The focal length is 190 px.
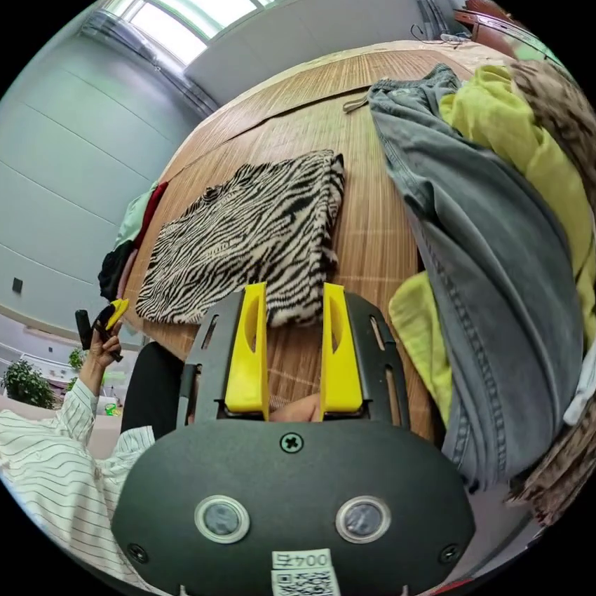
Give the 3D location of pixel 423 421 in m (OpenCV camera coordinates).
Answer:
(0.117, 0.115, 0.138)

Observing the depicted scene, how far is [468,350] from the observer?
114mm

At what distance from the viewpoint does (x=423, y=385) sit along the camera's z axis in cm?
14.9

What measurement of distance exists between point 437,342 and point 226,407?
0.546 ft

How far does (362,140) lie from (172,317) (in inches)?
19.32

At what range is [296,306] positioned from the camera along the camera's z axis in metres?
0.209

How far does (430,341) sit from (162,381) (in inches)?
17.43

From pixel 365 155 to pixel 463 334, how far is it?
294mm

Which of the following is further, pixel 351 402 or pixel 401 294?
pixel 401 294

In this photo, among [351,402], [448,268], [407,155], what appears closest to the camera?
[351,402]

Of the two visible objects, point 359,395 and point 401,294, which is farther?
point 401,294

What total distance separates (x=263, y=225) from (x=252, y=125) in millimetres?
544

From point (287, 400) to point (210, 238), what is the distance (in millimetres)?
313

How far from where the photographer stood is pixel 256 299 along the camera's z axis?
102 millimetres

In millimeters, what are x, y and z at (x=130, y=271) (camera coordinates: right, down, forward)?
(-757, -120, 687)

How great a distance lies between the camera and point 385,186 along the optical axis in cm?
22.5

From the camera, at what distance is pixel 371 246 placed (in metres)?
0.213

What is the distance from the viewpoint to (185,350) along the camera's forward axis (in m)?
0.320

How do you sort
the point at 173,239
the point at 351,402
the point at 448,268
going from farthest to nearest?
the point at 173,239, the point at 448,268, the point at 351,402

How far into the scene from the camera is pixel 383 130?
17.8 centimetres

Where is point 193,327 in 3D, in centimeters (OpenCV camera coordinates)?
(-18.8, 5.4, 32.2)

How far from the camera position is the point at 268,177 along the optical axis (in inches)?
13.47

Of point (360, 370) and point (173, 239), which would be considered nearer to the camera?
point (360, 370)
